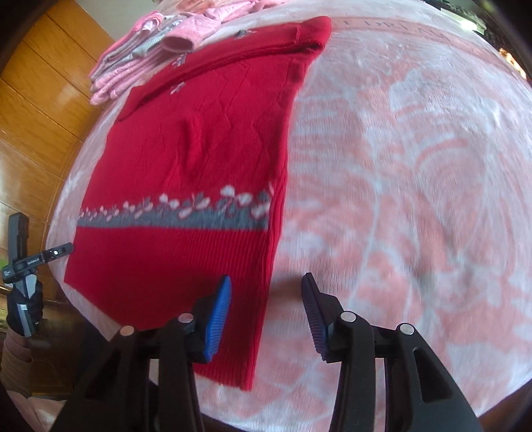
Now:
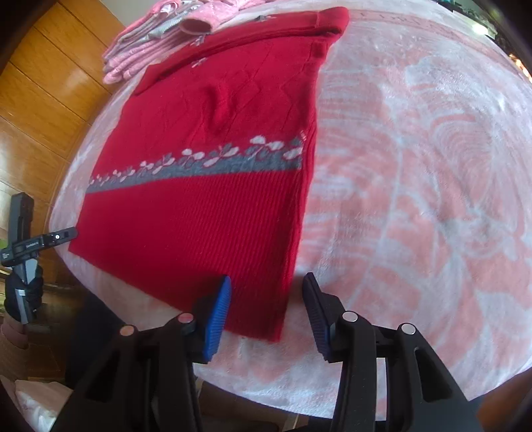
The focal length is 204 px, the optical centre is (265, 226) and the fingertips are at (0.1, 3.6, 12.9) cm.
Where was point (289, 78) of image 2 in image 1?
[262, 111]
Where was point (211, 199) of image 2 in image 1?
[186, 254]
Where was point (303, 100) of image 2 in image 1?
[274, 142]
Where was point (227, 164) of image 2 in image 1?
[199, 218]
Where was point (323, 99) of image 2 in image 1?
[296, 136]
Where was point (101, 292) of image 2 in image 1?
[98, 325]
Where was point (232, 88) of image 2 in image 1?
[206, 124]
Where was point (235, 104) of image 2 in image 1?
[207, 144]
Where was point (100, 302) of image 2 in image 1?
[97, 330]
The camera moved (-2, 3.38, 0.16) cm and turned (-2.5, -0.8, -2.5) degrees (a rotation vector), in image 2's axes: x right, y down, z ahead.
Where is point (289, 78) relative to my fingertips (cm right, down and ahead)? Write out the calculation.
In image 1: (262, 111)
Lens distortion: too large to triangulate
Estimated depth ~ 16.9 cm
Right of the camera ~ 2.4 cm
Down from the camera ~ -15.3 cm
Offset = (right, down, depth) - fingertips = (2.4, -15.3, 16.9) - (0.1, 3.6, 12.9) = (2.3, -18.9, 4.0) cm
Is that point where the fingertips would close? no
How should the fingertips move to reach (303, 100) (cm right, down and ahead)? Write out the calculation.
In image 1: (274, 142)
Lens distortion: too large to triangulate
Estimated depth ~ 15.1 cm
Right of the camera ~ 3.2 cm
Down from the camera ~ -10.9 cm
Offset = (right, down, depth) - fingertips = (3.2, -10.9, 15.1) - (0.1, 3.6, 12.9) = (3.1, -14.5, 2.2) cm
Is that point where the fingertips would close? no
